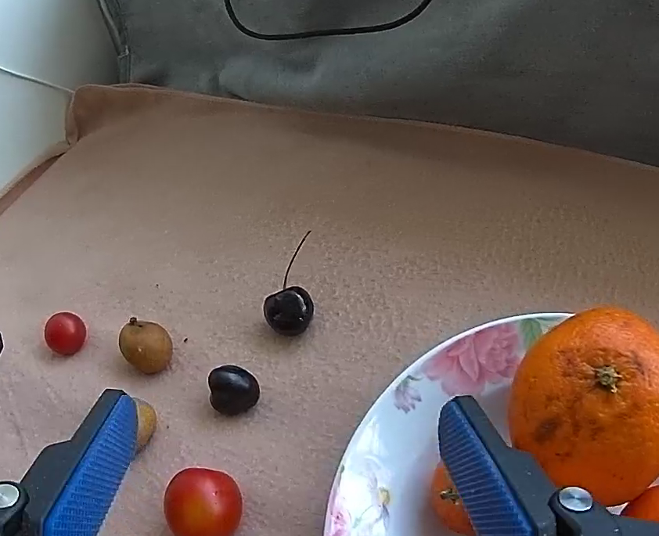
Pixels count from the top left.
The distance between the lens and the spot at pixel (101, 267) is 30.0 cm.
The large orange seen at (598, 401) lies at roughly 13.7 cm from the camera.
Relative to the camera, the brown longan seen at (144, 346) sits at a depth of 22.9 cm.
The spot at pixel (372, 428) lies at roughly 17.5 cm from the camera.
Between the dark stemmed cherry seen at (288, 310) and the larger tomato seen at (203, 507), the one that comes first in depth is the larger tomato.
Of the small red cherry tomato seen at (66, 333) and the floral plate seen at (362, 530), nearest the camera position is the floral plate.
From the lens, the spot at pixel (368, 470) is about 16.6 cm away.
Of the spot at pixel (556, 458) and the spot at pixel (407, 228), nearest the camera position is the spot at pixel (556, 458).
